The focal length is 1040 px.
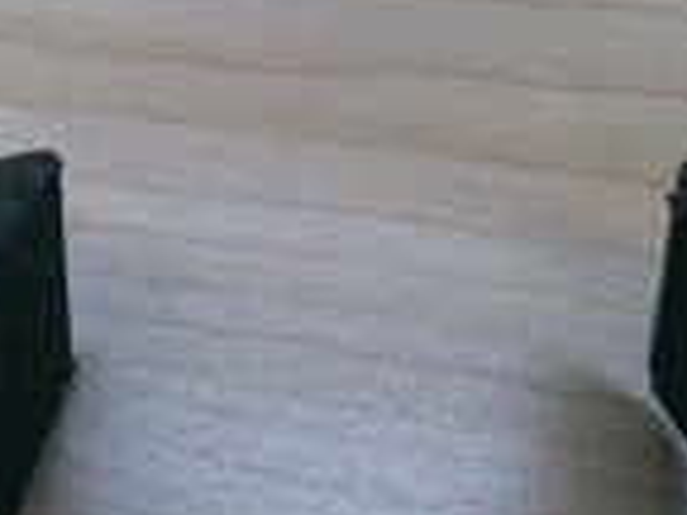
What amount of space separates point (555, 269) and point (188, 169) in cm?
4.4

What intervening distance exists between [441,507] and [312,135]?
4.8cm

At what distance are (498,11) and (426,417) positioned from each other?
0.207 ft

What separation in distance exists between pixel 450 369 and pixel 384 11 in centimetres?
5.4

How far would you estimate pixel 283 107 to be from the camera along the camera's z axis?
0.422 feet

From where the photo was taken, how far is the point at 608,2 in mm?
147

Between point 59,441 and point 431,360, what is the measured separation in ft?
0.13

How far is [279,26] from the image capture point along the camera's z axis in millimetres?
136

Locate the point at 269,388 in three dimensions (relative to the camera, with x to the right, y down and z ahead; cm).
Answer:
(-0.8, 1.3, 10.7)

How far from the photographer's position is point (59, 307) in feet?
0.29

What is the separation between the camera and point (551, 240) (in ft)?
0.40

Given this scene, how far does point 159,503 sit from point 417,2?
0.08 meters

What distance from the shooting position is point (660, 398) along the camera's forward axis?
0.355 feet

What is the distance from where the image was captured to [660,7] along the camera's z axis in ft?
0.49

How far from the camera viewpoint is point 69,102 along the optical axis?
12.4cm

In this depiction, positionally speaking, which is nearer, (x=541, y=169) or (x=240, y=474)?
(x=240, y=474)

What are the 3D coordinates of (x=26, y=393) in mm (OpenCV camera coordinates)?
(-25, 11, 80)

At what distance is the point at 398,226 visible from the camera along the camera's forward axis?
0.395ft

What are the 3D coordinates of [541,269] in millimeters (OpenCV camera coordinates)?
(22, 1, 120)

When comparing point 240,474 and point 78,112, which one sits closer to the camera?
point 240,474
